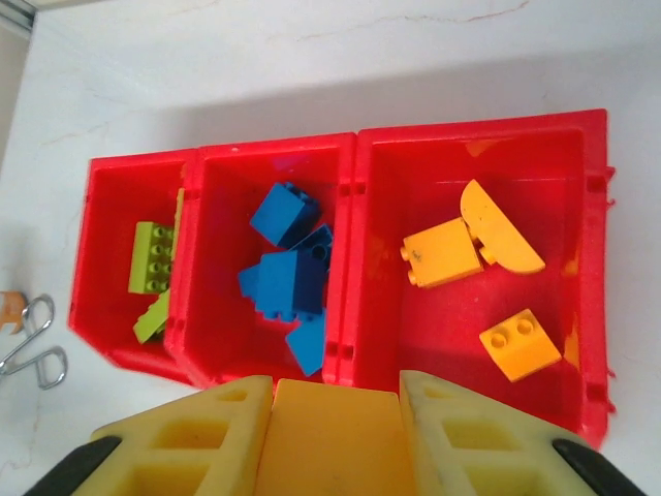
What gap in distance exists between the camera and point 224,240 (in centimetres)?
29.5

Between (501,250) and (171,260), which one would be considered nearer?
(501,250)

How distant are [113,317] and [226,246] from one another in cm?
13.7

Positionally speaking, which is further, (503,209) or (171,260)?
(171,260)

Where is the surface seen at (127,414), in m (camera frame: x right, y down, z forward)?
(-0.196, 0.162, 0.392)

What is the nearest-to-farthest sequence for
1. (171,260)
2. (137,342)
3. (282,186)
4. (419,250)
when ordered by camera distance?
(419,250) < (282,186) < (137,342) < (171,260)

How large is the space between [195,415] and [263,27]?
383 millimetres

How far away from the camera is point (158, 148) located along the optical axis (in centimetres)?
41.5

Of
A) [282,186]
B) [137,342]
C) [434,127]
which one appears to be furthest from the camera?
[137,342]

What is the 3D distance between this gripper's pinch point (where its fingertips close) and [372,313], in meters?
0.138

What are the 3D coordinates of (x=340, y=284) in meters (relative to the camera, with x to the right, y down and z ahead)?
(0.006, 0.020, 0.220)

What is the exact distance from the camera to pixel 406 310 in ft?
0.904

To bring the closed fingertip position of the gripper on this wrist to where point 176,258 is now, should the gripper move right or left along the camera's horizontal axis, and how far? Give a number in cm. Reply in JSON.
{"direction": "left", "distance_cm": 10.6}

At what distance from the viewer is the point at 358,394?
8.0 cm

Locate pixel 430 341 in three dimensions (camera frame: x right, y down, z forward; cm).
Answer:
(6.7, 6.2, 26.9)

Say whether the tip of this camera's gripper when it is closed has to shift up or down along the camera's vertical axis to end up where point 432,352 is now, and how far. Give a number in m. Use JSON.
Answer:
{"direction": "down", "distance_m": 0.036}

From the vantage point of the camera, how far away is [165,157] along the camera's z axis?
11.59 inches

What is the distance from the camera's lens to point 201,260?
10.87 inches

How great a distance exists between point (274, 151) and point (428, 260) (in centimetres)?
11.6

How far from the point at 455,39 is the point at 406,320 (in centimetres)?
20.4

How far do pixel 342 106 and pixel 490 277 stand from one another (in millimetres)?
174

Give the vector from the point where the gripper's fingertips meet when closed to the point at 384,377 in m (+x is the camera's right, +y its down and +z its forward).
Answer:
(0.033, 0.047, 0.157)

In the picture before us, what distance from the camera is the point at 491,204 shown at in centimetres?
23.4

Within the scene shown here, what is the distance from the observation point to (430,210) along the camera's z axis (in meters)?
0.278

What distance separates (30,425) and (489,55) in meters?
0.589

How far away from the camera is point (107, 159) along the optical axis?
0.324 metres

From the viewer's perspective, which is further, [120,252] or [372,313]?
[120,252]
